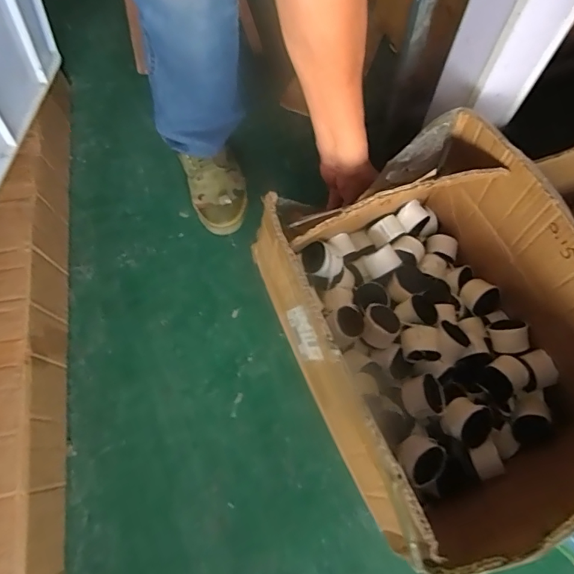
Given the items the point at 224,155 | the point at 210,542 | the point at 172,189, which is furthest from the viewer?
the point at 172,189

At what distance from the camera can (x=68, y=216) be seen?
89.8cm

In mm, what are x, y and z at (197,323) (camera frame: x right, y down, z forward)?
(-160, 62, 826)

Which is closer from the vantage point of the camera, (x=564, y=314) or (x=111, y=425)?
(x=564, y=314)

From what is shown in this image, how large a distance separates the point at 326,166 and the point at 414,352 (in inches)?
10.78

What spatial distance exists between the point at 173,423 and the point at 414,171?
1.819 ft

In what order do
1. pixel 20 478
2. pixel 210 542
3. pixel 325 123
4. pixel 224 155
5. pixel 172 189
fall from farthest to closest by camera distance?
pixel 172 189, pixel 224 155, pixel 210 542, pixel 20 478, pixel 325 123

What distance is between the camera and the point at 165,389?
0.792m

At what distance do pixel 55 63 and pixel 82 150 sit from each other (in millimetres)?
331

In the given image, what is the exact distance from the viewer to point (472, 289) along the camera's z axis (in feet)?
2.345

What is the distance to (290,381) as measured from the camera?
783mm

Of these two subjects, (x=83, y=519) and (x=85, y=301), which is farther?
(x=85, y=301)

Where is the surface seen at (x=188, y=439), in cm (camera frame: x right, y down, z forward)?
(-16.0, 24.6, 76.7)

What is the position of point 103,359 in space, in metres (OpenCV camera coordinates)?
(-0.316, 0.122, 0.809)

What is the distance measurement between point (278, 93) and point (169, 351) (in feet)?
1.853

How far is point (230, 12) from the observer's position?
491mm

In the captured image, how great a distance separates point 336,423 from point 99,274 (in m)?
0.565

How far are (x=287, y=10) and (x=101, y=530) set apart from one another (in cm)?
75.7

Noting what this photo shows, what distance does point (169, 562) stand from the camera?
716 mm

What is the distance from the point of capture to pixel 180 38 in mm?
515

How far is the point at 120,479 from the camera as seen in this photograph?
74.0 cm

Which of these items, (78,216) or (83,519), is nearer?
(83,519)

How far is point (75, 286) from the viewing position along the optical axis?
33.98 inches
